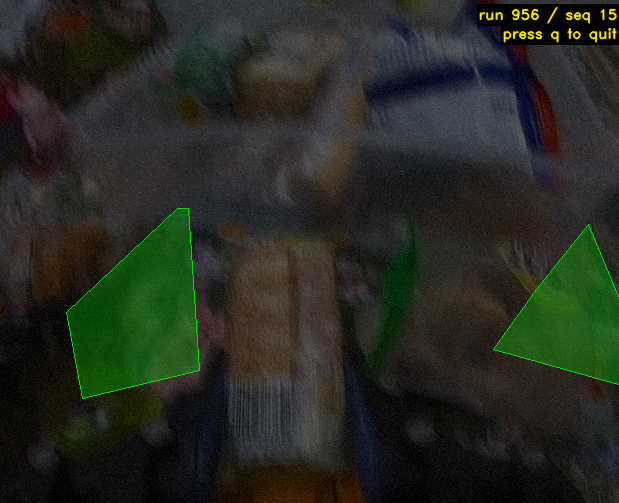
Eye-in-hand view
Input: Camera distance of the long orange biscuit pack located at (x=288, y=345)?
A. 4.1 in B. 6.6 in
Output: A. 4.1 in
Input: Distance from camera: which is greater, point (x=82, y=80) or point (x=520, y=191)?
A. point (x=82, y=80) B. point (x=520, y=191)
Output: A. point (x=82, y=80)
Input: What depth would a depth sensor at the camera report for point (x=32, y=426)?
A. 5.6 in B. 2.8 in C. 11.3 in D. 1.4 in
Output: A. 5.6 in
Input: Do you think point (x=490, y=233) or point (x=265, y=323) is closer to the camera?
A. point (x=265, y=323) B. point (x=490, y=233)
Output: A. point (x=265, y=323)
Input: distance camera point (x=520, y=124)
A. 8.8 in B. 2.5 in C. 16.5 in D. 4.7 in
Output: D. 4.7 in
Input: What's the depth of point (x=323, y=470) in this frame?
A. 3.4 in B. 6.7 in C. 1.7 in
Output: A. 3.4 in
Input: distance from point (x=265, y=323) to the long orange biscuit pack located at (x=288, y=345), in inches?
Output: 0.4 in
